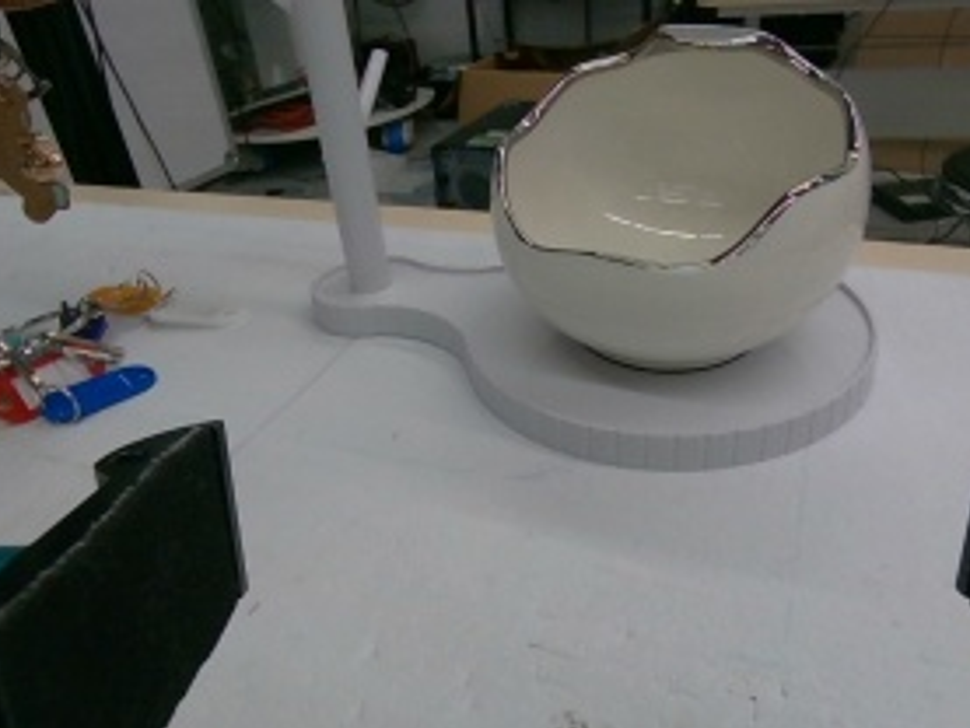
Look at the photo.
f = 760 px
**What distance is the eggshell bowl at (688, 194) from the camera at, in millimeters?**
308 millimeters

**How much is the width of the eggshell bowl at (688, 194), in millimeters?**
124 millimeters

